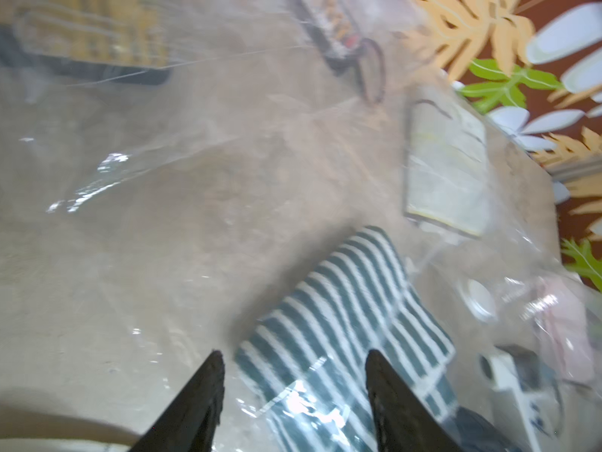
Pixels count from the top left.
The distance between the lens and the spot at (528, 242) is 0.538 m.
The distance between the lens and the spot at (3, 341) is 0.149 m.
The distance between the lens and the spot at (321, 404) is 0.204 m.
